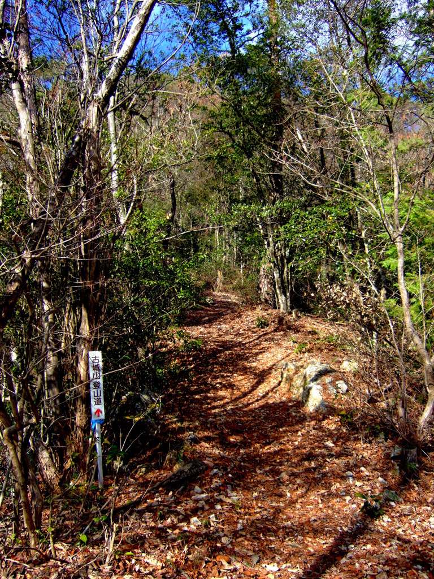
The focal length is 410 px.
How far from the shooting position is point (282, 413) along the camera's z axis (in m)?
6.72

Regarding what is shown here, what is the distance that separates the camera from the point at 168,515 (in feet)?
12.7

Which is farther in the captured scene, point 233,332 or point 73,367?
point 233,332

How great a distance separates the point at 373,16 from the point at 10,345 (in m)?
9.49

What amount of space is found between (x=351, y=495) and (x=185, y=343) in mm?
3321

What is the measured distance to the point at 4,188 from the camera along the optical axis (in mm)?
4836

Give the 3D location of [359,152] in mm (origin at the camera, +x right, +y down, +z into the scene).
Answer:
(2687, -2591, 7668)

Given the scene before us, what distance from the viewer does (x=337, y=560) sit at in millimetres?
3457

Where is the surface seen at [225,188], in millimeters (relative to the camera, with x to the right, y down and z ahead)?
(288, -3329, 13312)

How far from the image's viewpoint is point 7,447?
2.83 metres

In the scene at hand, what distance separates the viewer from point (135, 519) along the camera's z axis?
12.1 feet

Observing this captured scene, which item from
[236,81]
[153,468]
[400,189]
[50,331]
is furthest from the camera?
[236,81]

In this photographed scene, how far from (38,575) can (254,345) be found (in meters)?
7.55

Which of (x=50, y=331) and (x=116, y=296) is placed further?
(x=116, y=296)

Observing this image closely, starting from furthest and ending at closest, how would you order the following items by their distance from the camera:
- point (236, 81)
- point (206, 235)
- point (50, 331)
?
point (206, 235)
point (236, 81)
point (50, 331)

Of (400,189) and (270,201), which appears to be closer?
(400,189)

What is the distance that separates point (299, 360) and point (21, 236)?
21.2 feet

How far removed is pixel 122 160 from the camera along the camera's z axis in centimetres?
575

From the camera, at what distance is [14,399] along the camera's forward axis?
9.43ft

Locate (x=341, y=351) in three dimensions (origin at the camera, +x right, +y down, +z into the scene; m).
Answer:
(2.28, 1.14, 7.41)

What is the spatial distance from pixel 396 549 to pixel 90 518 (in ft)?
8.81

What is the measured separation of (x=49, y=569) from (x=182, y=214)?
64.1 ft

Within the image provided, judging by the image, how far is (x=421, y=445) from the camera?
4.60 meters
